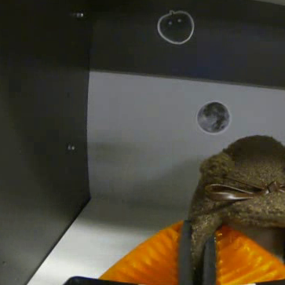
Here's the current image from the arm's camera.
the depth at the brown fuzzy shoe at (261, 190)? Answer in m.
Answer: 0.130 m, roughly.
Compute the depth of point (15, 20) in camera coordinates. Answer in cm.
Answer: 13.8 cm, roughly.
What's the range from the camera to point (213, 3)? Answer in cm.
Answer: About 23.9 cm.
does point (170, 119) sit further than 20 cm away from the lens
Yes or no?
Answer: Yes
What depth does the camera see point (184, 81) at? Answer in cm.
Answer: Depth: 28.2 cm.
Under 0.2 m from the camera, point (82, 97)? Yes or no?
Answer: No
